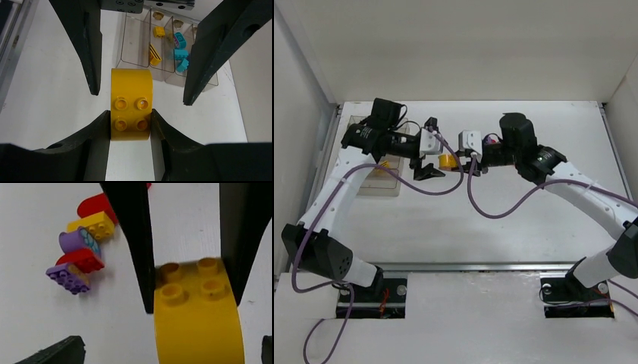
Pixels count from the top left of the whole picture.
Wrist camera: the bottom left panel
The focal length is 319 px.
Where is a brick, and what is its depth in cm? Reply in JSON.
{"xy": [198, 322], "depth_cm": 11.9}
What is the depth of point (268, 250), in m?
0.423
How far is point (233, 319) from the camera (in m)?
0.119
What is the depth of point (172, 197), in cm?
48.2
